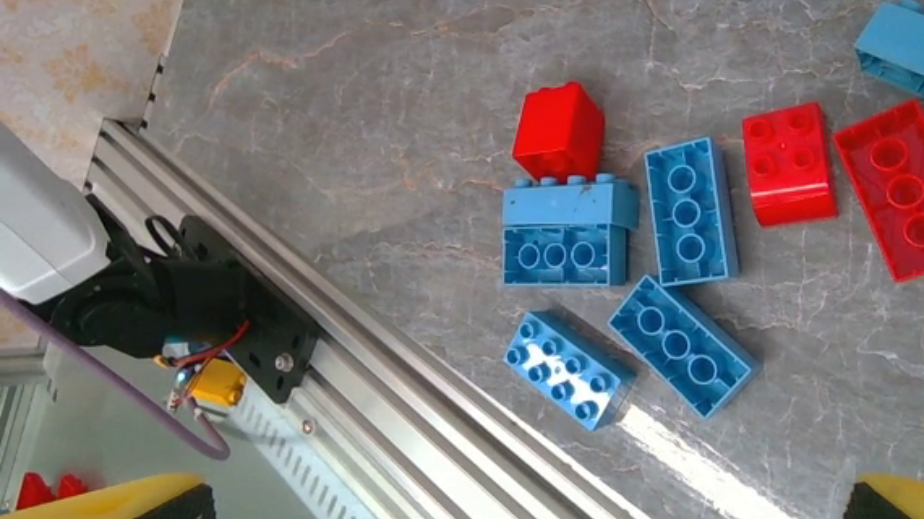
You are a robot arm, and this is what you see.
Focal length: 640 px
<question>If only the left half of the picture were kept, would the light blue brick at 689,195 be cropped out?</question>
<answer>Yes.</answer>
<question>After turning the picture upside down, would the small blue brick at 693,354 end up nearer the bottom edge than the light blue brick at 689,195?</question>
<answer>No.</answer>
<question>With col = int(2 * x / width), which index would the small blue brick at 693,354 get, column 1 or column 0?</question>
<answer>Column 1.</answer>
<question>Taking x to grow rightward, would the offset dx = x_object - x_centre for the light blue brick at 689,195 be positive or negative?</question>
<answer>Positive.</answer>
